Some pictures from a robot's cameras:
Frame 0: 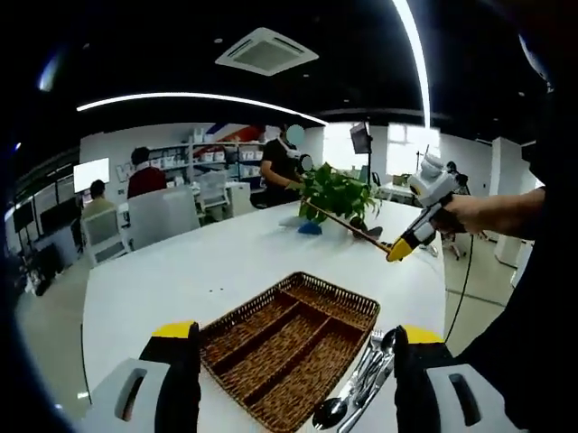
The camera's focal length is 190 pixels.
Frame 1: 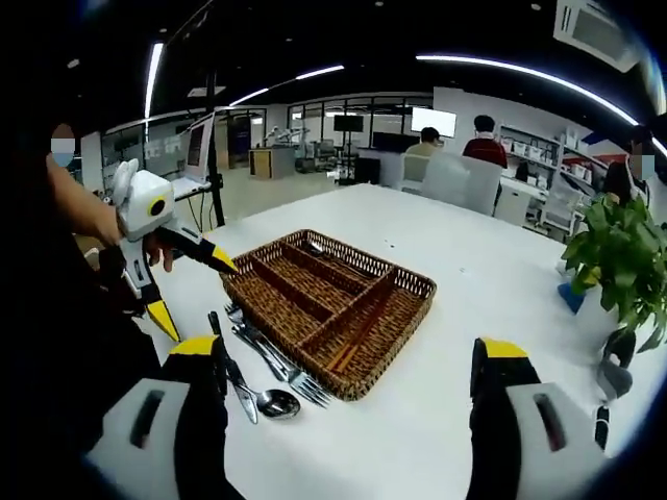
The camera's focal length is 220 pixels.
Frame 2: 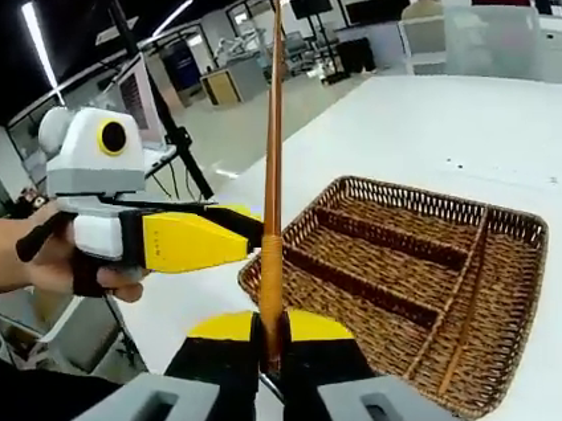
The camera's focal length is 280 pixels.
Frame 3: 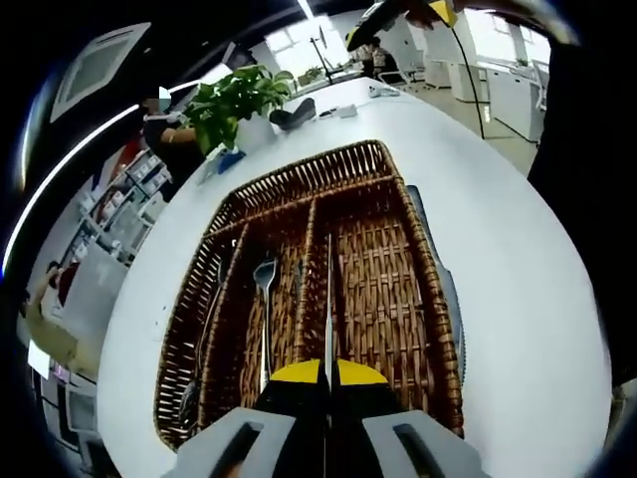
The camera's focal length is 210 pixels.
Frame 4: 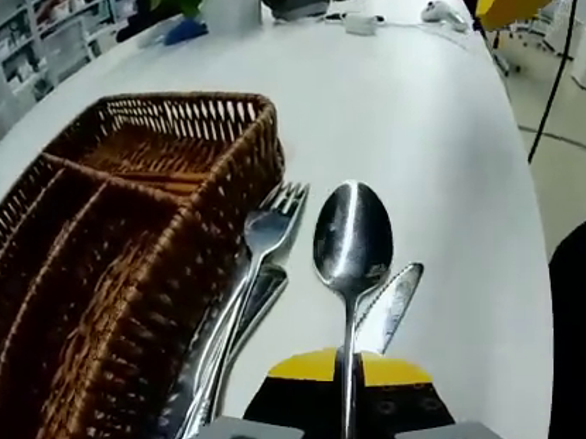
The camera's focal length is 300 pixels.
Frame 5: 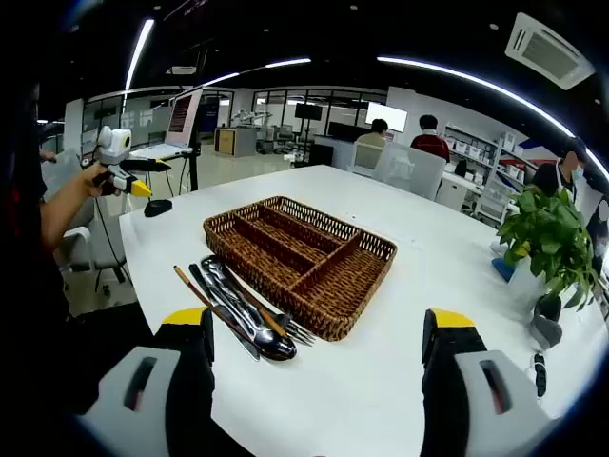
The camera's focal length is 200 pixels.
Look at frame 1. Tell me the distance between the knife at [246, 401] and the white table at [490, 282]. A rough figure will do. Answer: Roughly 57 centimetres
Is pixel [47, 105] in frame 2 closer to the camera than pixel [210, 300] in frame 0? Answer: No
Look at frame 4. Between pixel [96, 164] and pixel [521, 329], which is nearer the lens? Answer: Pixel [521, 329]
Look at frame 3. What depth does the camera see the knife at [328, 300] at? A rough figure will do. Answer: Roughly 16 centimetres
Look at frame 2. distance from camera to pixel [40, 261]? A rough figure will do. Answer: Roughly 16 centimetres
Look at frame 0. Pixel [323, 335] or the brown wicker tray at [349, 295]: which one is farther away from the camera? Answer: The brown wicker tray at [349, 295]
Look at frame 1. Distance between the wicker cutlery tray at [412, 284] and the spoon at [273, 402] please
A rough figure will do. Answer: Roughly 32 centimetres
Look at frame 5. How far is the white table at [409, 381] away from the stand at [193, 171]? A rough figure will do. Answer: Roughly 100 centimetres
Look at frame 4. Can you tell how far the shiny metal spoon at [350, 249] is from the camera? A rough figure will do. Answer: Roughly 14 centimetres
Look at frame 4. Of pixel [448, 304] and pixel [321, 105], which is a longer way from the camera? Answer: Pixel [321, 105]
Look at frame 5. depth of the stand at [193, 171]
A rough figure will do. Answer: Roughly 77 centimetres
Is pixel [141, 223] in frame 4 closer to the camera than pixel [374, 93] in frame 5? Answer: Yes
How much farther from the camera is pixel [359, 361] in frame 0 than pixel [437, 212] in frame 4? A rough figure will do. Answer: 13 centimetres
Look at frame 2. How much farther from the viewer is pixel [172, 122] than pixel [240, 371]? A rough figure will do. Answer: Roughly 69 centimetres
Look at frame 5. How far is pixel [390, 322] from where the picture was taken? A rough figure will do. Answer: Roughly 29 centimetres
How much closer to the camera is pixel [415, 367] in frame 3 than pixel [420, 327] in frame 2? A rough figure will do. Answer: 15 centimetres
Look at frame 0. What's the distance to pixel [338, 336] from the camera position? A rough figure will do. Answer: Roughly 36 centimetres
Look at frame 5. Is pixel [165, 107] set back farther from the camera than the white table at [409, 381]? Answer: Yes
